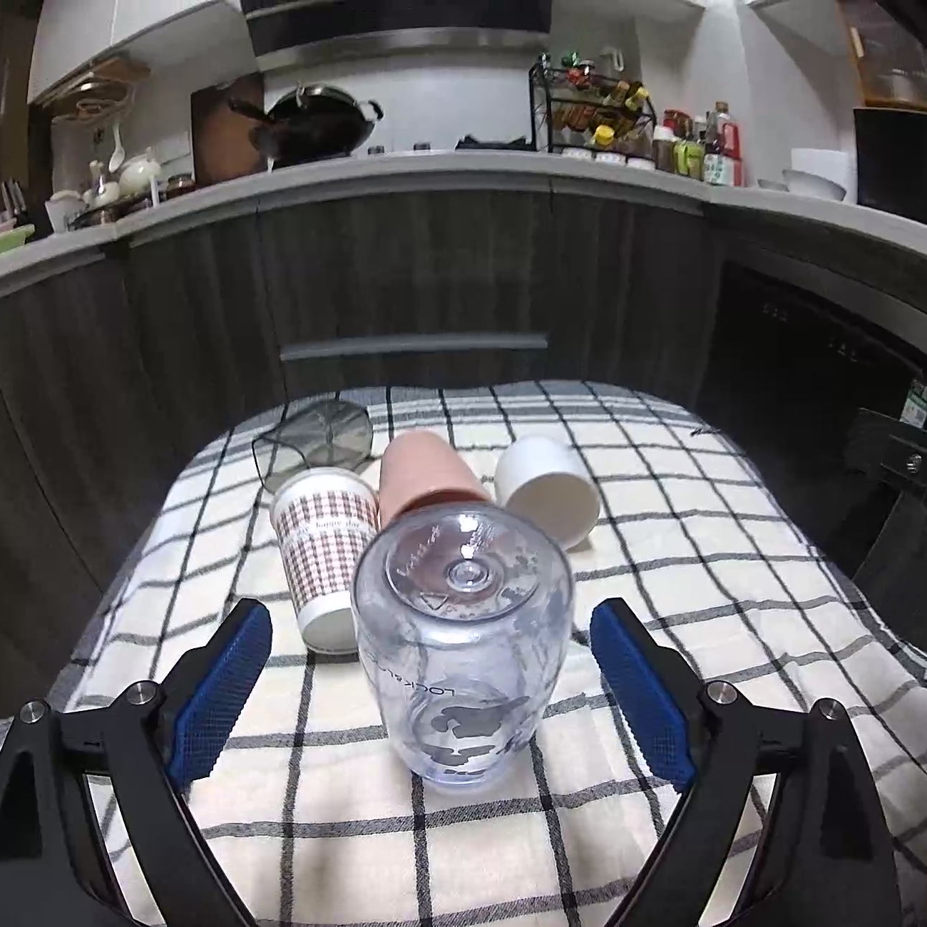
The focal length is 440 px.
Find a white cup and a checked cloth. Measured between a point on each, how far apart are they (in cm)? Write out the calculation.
White cup: at (544, 484), depth ≈ 26.9 cm
Checked cloth: at (319, 825), depth ≈ 15.1 cm
Gap in the image plane ≈ 19.8 cm
Depth gap = 26.9 - 15.1 = 11.8 cm
Distance = √(gap in the image plane² + depth gap²) = √(19.8² + 11.8²) = 23.0 cm
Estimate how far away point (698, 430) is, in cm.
43.2
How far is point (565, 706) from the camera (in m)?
0.200
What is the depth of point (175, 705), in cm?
6.5
